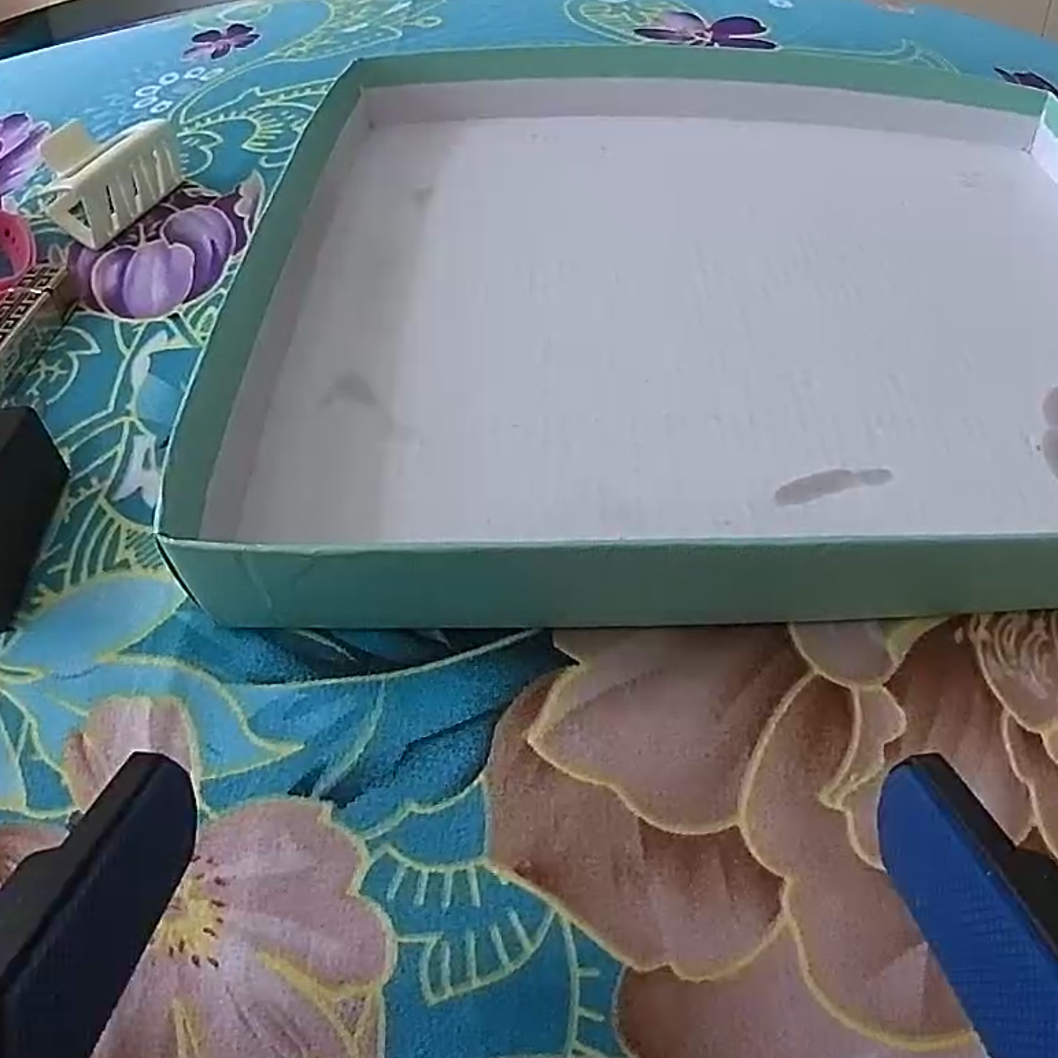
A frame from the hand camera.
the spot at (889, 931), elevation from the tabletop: 0cm.
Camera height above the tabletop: 15cm.
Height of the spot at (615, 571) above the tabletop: 2cm.
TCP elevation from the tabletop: 2cm.
